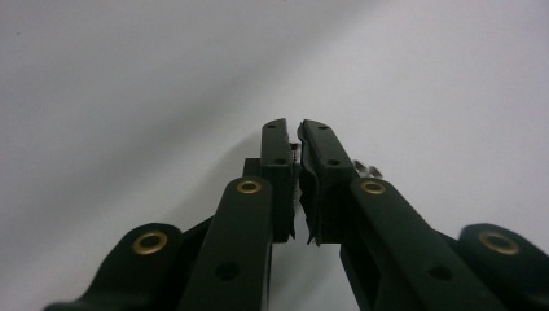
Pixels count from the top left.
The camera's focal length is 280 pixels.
the point at (x=365, y=86) depth value - 14 cm.
the point at (x=106, y=276) depth - 5 cm.
the point at (x=52, y=75) camera depth - 11 cm.
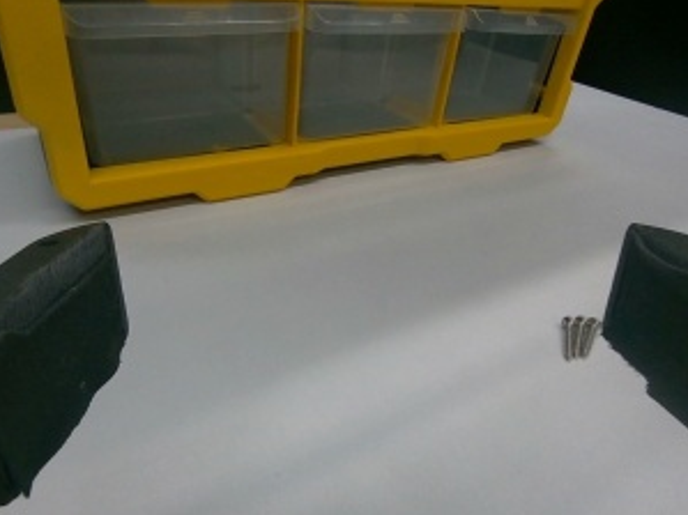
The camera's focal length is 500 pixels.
the point at (x=341, y=283) depth value - 24 cm.
the point at (x=309, y=513) depth - 15 cm.
the tiny silver metal screws at pixel (x=578, y=334) camera depth - 23 cm.
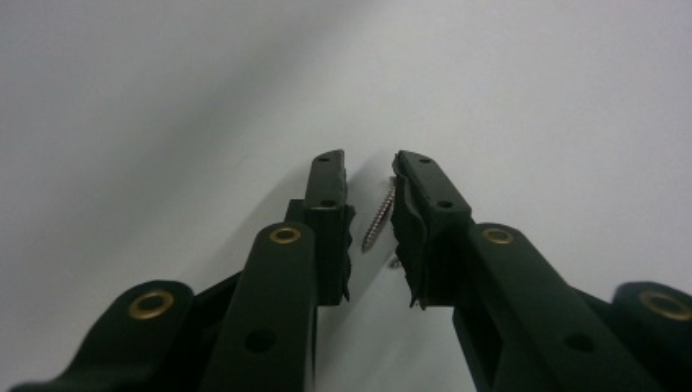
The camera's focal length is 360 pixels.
the small silver screw at pixel (x=376, y=219) depth value - 11 cm.
the point at (x=614, y=57) depth - 15 cm.
the point at (x=322, y=334) camera depth - 10 cm.
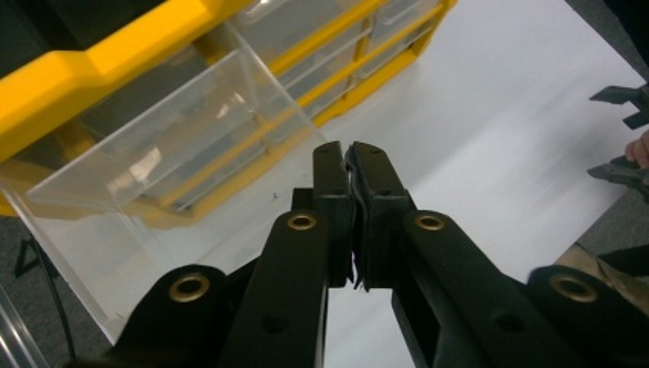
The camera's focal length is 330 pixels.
the organizer at pixel (x=115, y=52) depth value - 13 cm.
the drawer at pixel (x=153, y=161) depth - 19 cm.
the point at (x=522, y=75) camera depth - 49 cm.
